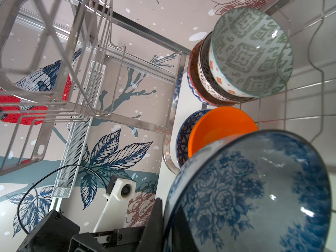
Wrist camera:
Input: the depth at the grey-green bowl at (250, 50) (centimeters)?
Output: 22.5
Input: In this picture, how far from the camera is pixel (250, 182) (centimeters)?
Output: 12.5
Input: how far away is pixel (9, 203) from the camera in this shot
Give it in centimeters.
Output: 48.9
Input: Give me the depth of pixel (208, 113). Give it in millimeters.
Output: 194
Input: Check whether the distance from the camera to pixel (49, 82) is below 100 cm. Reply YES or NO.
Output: YES
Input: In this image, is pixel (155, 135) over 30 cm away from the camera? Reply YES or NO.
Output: YES
